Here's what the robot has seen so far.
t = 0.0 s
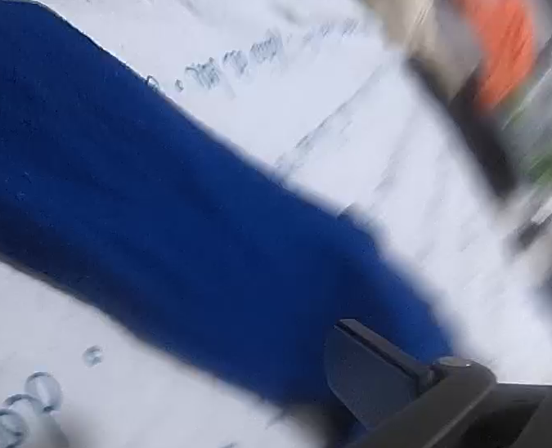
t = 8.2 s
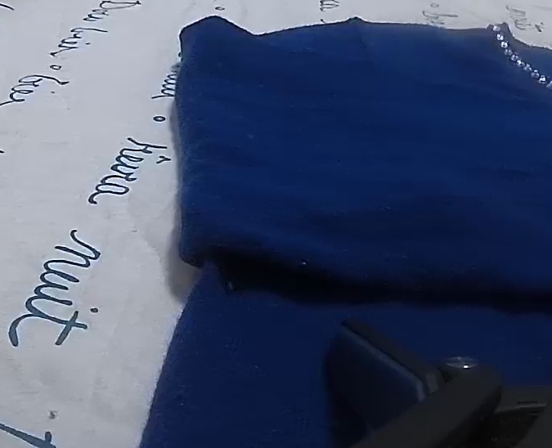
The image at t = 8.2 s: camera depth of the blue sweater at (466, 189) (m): 0.194
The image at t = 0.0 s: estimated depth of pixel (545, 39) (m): 2.409
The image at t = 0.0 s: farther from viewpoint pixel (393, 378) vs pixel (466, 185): pixel (466, 185)
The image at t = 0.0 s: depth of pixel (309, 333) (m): 0.253
